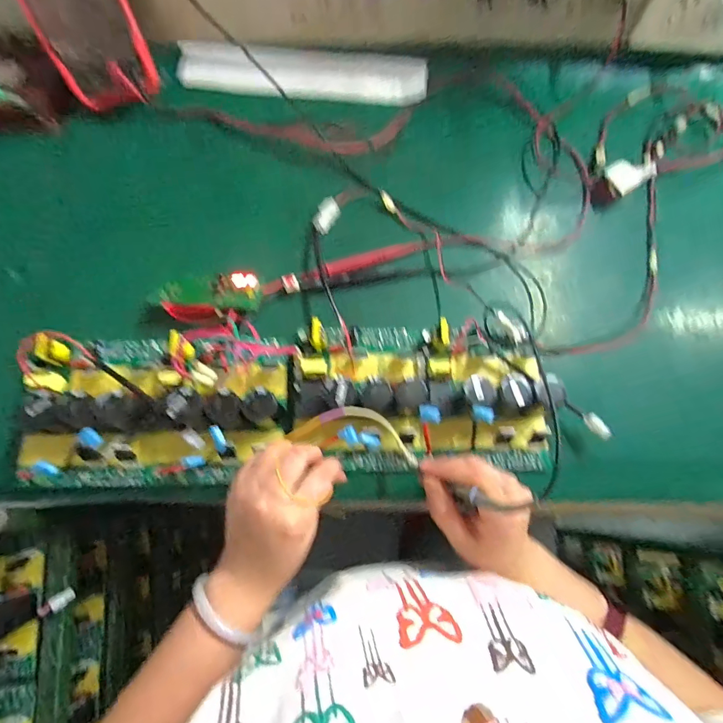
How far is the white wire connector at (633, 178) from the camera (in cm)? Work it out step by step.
Opposite edges: (611, 188), (654, 162)
Physical size ~ 5.5 cm
Size in the image = sqrt((654 - 611)**2 + (188 - 162)**2) = 50 px
Focal length ~ 410 px
Distance = focal length * physical size / size in the image = 410 * 5.5 / 50 = 45.1 cm
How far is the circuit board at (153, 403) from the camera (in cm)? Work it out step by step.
Opposite edges: (21, 408), (285, 408)
Physical size ~ 24.0 cm
Size in the image = 285 - 21 = 264 px
Distance = focal length * physical size / size in the image = 410 * 24.0 / 264 = 37.3 cm
